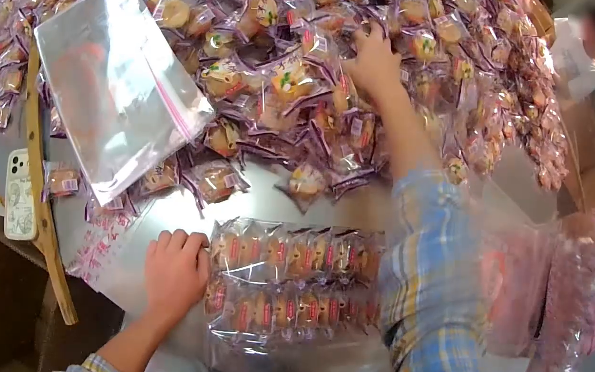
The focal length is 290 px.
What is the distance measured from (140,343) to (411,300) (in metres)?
0.30

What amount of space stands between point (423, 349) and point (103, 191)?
44.2 cm

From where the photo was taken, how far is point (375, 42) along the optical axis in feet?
1.42

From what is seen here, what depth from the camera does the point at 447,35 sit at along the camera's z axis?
464mm

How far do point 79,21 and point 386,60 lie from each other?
1.807 ft

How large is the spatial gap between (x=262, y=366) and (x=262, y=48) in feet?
1.83

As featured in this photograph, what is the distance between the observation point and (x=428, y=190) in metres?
0.30

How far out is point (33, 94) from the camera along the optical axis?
358 mm

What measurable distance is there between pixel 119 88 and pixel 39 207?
0.25 meters

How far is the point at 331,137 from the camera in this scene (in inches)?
17.18

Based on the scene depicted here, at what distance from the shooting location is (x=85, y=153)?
0.36 meters

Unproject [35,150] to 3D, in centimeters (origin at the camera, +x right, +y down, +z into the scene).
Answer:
(-44.8, -5.3, 35.1)

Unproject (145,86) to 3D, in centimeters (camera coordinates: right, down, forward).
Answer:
(-20.9, -13.9, 35.2)

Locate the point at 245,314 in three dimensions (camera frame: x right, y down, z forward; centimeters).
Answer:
(-6.5, 17.8, 37.1)

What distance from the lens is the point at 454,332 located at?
213mm

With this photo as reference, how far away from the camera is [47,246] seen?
1.107 feet

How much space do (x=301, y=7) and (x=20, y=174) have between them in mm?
578

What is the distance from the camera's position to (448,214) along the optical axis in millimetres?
276
